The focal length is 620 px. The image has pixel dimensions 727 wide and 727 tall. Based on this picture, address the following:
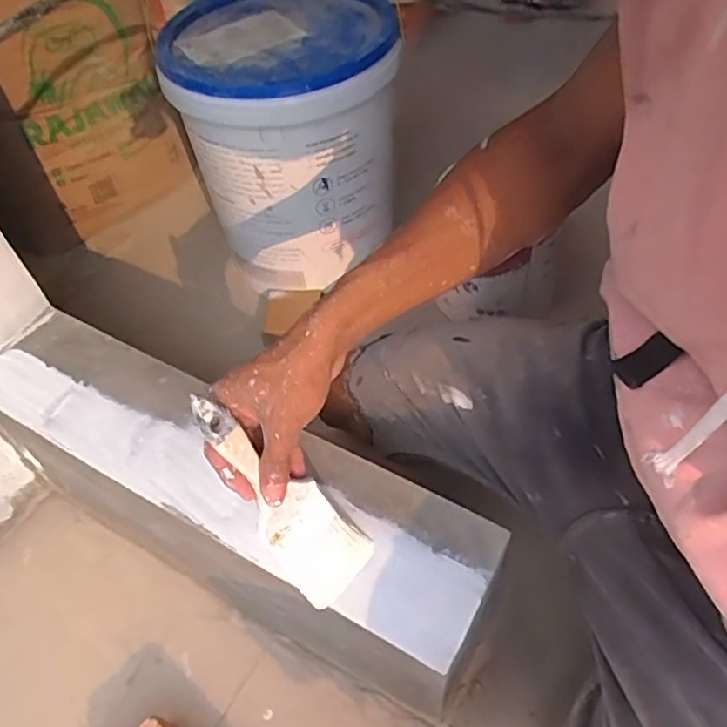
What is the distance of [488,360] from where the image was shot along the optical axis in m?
0.579

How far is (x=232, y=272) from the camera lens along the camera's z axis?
3.281 feet

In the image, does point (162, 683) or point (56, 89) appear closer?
point (162, 683)

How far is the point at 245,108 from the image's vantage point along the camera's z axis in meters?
0.700

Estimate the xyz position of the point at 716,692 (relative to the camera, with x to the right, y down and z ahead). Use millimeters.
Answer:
(204, 190, 361)

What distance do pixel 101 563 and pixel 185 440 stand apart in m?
0.304

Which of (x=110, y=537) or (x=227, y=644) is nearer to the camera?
(x=227, y=644)

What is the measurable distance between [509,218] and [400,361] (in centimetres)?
23.4

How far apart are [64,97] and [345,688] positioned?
92.8cm

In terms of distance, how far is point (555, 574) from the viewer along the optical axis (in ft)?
2.256

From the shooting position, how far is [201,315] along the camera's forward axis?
1.090 metres

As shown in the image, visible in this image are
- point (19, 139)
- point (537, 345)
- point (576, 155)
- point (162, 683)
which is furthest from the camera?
point (19, 139)

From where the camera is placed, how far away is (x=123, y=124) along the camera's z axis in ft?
3.334

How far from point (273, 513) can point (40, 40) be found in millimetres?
813

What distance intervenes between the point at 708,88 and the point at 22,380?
0.661 meters

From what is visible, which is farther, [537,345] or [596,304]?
[596,304]

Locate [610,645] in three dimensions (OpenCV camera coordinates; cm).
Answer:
(15.7, 17.9, 39.7)

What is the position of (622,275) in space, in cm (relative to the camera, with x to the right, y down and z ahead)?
(15.5, -5.3, 37.2)

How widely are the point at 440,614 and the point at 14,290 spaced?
56.0cm

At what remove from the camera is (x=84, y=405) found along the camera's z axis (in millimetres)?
639

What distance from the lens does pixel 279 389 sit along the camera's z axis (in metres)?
0.448

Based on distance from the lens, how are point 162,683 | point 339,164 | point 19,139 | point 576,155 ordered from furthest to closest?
point 19,139 > point 339,164 > point 162,683 > point 576,155

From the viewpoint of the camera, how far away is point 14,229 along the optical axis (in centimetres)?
97.0
